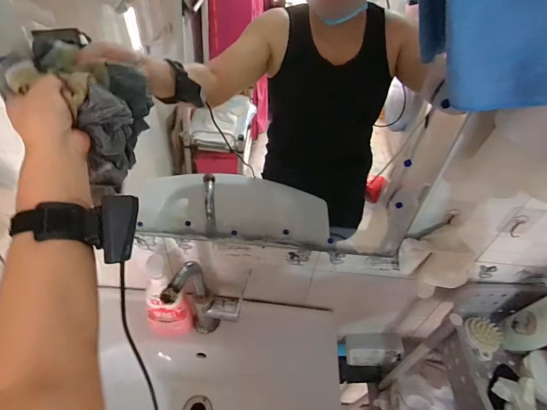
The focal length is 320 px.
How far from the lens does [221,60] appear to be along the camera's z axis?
692 millimetres

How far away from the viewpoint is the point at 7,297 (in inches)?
10.26

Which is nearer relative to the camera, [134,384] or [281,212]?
[134,384]

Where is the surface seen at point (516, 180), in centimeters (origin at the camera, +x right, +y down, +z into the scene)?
(31.2, -3.2, 40.0)

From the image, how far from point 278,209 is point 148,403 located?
0.608m

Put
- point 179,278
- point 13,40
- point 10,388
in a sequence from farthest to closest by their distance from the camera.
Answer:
point 179,278 → point 13,40 → point 10,388

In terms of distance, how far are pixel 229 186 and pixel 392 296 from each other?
1.947 feet

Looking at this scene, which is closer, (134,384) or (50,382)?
(50,382)

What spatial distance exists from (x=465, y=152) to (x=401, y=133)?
1.994ft

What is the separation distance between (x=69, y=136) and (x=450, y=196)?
0.509 meters

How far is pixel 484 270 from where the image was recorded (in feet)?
1.987

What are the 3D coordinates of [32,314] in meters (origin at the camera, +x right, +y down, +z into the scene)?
(-0.193, 0.088, 0.260)

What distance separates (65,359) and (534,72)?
45.6cm

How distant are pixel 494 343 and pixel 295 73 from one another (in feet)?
2.677

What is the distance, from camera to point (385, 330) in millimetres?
781

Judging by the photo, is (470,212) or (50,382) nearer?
(50,382)

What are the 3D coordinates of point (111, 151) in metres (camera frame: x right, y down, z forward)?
(-0.195, -0.064, 0.387)

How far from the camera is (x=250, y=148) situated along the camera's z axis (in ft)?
7.527

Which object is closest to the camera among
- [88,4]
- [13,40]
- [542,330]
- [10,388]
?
[10,388]

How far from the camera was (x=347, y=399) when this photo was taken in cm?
116.7

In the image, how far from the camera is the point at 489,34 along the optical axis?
0.267 m

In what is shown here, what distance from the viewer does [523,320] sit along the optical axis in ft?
1.900

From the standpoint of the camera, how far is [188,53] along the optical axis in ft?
5.959
